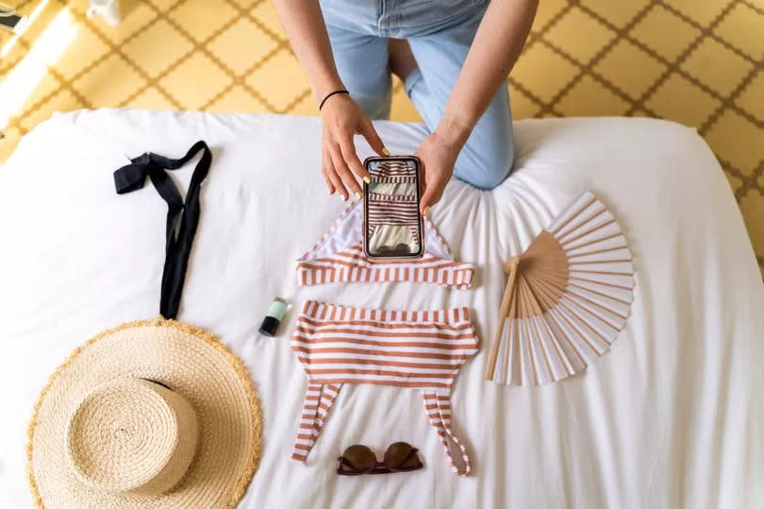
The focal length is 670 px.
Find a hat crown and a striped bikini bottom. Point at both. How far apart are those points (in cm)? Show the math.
Hat crown: at (132, 437), depth ≈ 96.8 cm
Striped bikini bottom: at (381, 361), depth ≈ 104.9 cm
Gap in the image plane ≈ 37.2 cm
Depth gap = 104.9 − 96.8 = 8.1 cm
Straight-line distance = √(gap in the image plane² + depth gap²) = √(37.2² + 8.1²) = 38.1 cm
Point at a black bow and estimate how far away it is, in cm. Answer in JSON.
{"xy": [174, 212], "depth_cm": 116.4}
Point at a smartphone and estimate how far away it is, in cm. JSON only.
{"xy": [392, 209], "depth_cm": 103.8}
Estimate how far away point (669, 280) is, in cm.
107.1
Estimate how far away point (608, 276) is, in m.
1.080
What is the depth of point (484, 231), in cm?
114.7
